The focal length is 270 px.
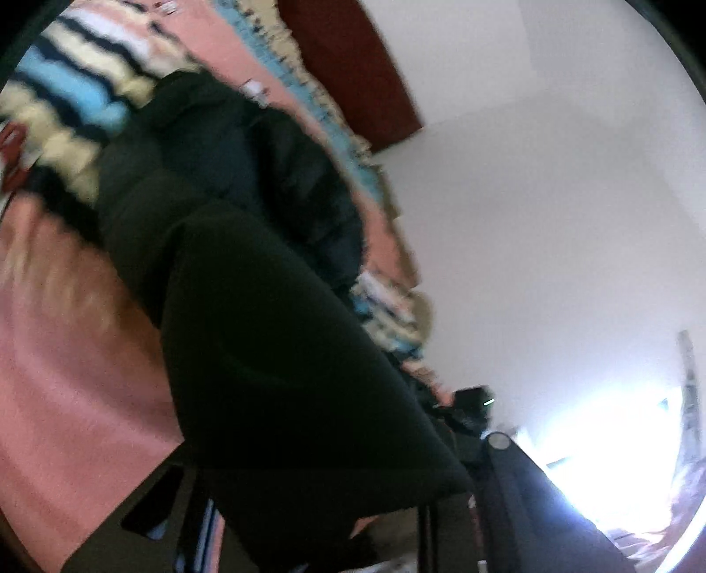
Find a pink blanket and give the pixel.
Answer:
(66, 397)

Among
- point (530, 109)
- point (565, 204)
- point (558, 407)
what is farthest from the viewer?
point (530, 109)

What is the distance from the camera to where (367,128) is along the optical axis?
161.7 centimetres

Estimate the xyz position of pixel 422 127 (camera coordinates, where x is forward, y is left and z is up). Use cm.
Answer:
(170.0, -54.9, 128.0)

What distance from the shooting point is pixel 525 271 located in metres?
1.053

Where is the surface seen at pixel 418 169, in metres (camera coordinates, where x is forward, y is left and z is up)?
(1.588, -0.452, 0.831)

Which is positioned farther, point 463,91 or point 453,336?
point 463,91

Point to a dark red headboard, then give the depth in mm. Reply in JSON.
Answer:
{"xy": [353, 66], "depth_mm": 1212}

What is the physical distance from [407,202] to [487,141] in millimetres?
754

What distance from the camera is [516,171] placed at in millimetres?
1246

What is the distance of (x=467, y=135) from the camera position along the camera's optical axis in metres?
1.521

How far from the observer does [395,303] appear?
100.3 cm

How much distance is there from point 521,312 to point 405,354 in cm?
58.3

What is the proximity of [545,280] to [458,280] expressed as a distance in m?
0.427

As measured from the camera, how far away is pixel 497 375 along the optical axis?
3.126 ft

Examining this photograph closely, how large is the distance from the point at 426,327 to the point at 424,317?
0.049 metres

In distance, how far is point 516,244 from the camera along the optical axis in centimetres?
111.5

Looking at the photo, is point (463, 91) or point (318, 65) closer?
point (318, 65)

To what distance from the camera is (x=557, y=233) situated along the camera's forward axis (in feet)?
3.364
